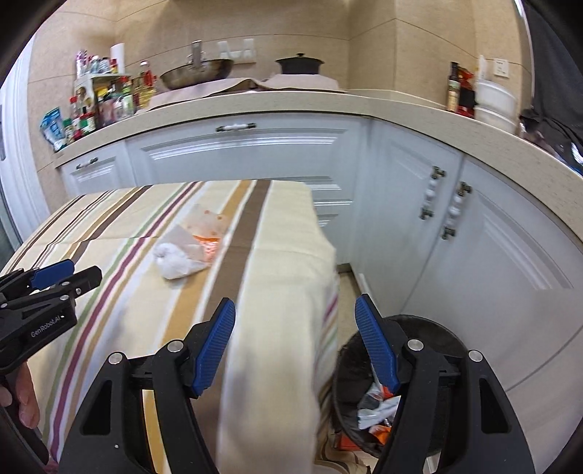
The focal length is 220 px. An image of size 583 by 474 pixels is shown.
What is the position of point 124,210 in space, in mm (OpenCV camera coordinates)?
(-332, -68, 341)

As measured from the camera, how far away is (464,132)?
24.9cm

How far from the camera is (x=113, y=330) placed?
149 millimetres

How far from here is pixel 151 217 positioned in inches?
12.34

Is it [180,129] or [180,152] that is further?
[180,152]

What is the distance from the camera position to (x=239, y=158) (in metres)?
0.633

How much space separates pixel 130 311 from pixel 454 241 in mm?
504

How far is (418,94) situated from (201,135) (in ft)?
2.528

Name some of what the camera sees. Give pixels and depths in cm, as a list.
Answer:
- dark trash bin [430, 328]: 35.1 cm

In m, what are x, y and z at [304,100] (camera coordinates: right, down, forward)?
(0.028, -0.408, 0.536)

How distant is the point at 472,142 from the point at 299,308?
350 mm

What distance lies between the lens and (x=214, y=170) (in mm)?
643

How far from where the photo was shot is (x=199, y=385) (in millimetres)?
63

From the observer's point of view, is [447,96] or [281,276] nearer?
[281,276]

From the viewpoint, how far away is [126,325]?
0.516 feet

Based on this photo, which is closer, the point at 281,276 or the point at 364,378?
the point at 281,276

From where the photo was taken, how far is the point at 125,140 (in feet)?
1.684

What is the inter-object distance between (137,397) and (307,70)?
3.184 ft
